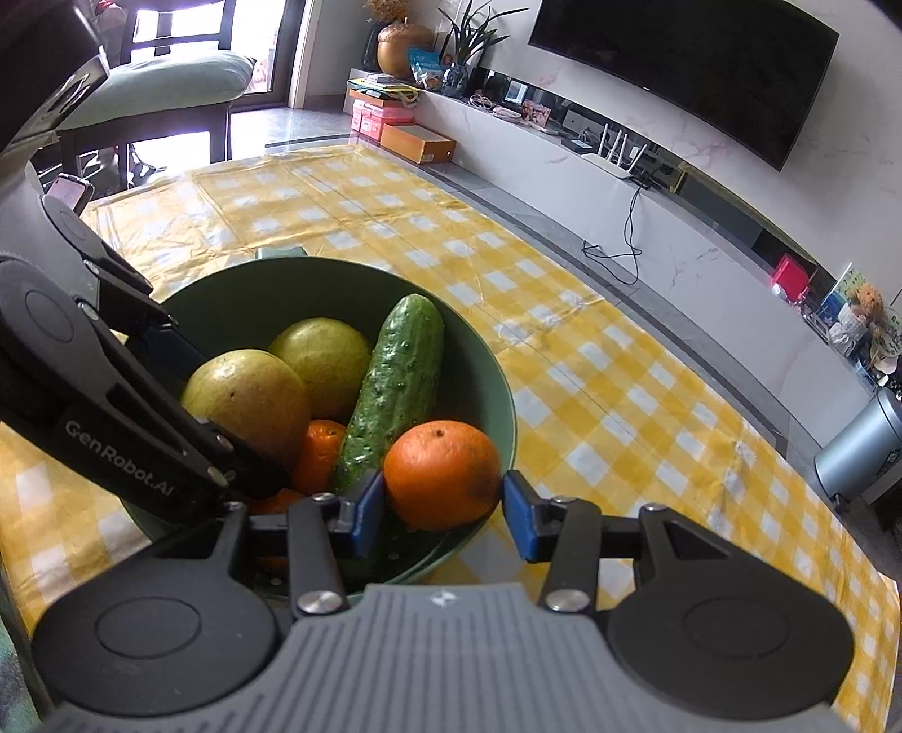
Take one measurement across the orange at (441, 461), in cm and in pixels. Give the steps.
Real size ≈ 3.8 cm
Edge pixels: (441, 420), (441, 530)
Size in the image = 530 − 420 = 110 px
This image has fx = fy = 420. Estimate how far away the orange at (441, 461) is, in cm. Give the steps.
Depth = focal length × real size ÷ size in the image = 420 × 3.8 ÷ 110 = 14.5 cm
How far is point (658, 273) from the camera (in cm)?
142.3
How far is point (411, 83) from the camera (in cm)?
179.2
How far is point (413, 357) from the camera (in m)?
0.211
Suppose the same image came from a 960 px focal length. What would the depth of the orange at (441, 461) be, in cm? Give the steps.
Depth = focal length × real size ÷ size in the image = 960 × 3.8 ÷ 110 = 33.2 cm
